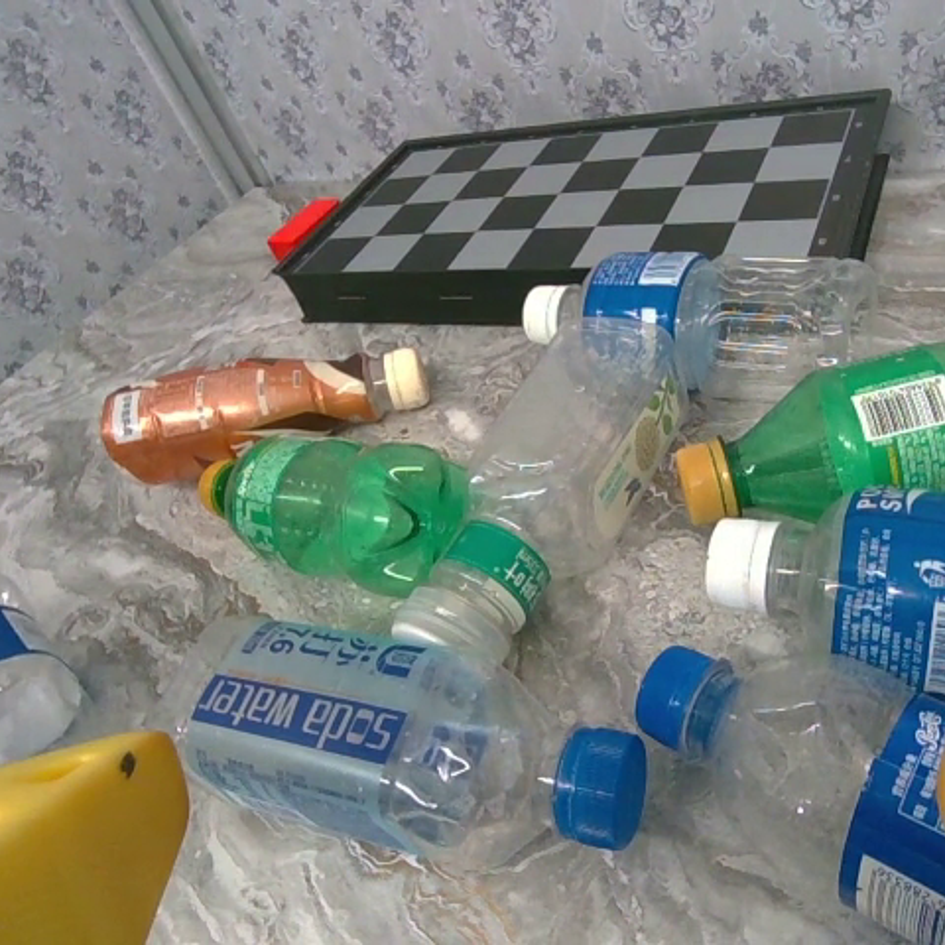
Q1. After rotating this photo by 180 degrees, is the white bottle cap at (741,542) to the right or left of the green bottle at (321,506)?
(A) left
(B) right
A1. (A) left

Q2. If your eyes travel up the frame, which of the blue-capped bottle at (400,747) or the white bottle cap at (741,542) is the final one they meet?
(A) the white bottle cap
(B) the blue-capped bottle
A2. (A) the white bottle cap

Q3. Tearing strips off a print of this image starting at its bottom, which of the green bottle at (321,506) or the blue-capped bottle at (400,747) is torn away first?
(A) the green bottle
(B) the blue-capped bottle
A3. (B) the blue-capped bottle

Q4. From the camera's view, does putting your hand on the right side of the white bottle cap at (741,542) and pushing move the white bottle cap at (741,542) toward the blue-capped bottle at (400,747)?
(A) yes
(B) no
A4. (A) yes

